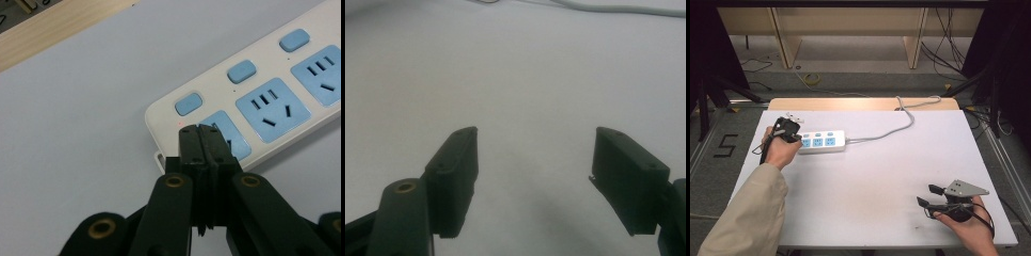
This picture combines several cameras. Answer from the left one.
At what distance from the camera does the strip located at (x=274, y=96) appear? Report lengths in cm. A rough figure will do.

14 cm

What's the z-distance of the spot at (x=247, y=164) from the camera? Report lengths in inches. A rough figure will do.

5 in

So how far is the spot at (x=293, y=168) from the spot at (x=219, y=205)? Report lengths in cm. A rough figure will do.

10 cm

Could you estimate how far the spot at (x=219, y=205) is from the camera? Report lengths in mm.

79 mm

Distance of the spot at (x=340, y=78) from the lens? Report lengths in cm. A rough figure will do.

14 cm

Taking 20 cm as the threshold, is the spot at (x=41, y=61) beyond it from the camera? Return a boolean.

true

